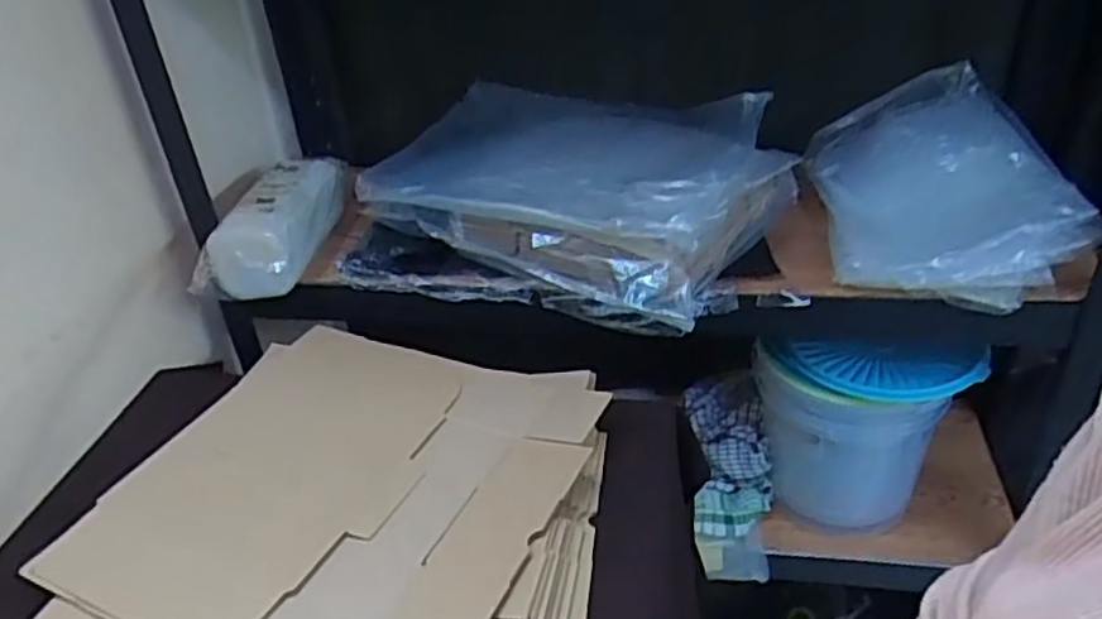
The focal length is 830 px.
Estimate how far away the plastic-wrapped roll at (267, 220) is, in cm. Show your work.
Edge pixels: (319, 158), (228, 298)
True size ≈ 18.5 cm
Size in the image = √((319 − 228)² + (298 − 158)²) = 167 px
Distance from the camera = focal length × true size ÷ size in the image = 830 × 18.5 ÷ 167 = 91.9 cm
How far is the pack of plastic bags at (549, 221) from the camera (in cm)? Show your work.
Edge pixels: (355, 182), (793, 199)
True size ≈ 48.0 cm
Size in the image = √((793 − 355)² + (199 − 182)²) = 438 px
Distance from the camera = focal length × true size ÷ size in the image = 830 × 48.0 ÷ 438 = 91.0 cm
